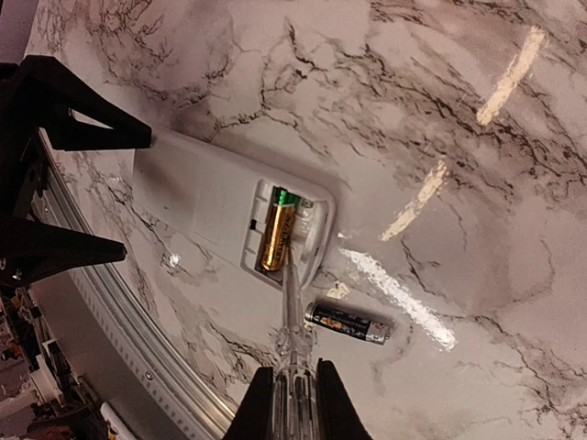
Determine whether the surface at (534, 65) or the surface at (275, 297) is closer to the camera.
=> surface at (534, 65)
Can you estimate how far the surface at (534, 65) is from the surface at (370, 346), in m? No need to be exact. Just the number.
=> 0.15
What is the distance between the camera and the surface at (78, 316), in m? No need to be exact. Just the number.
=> 0.39
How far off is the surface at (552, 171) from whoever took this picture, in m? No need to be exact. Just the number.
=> 0.09
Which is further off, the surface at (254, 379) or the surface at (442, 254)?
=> surface at (442, 254)
